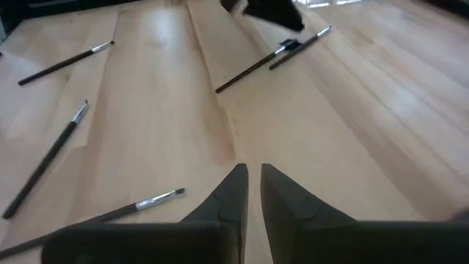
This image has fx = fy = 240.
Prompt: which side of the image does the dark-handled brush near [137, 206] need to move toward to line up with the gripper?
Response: right

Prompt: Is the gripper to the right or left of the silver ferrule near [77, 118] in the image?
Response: right

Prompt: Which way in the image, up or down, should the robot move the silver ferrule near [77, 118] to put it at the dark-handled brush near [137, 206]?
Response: down

